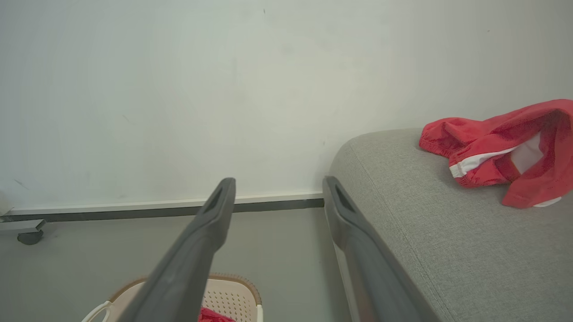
(1) How far away does the surface at (383,207) sit from the point where this was shot?
Solution: The camera is 13.3 in from the surface at (383,207).
(2) depth of the surface at (246,92)
Solution: Somewhere near 22.7 in.
(3) The surface at (121,132) vs the surface at (429,228), which is nearer the lens?
Solution: the surface at (429,228)
(4) depth of the surface at (201,184)
Solution: It's about 28.2 in away.
(5) I want the depth gap: how far behind the surface at (522,264) is the surface at (488,95)?
Solution: Roughly 15.1 in farther from the camera.
